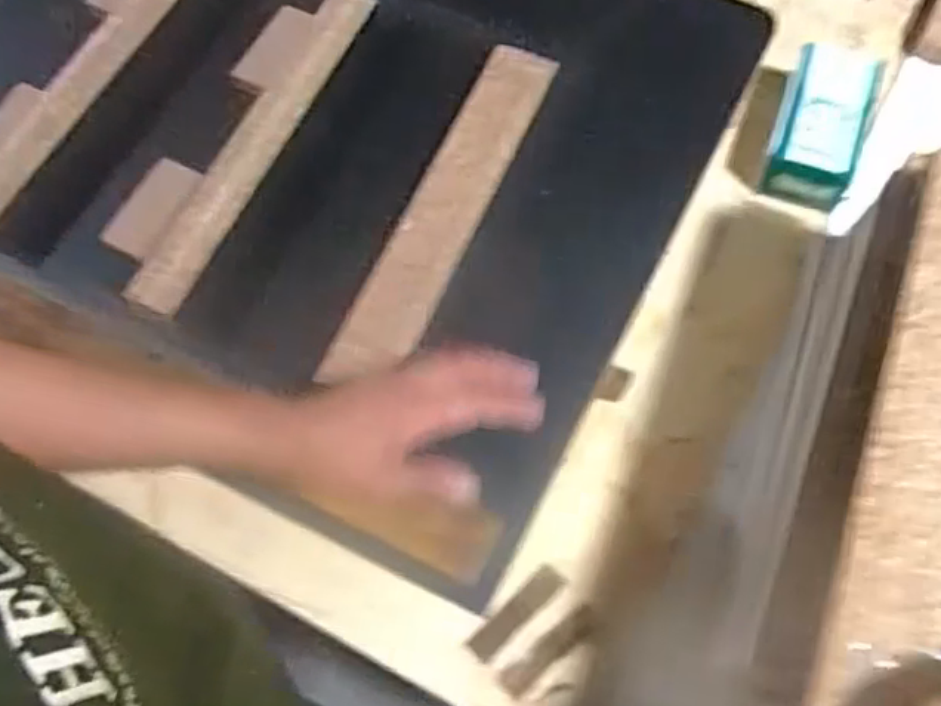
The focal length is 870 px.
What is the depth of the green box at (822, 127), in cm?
66.1
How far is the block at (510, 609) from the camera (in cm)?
55.8
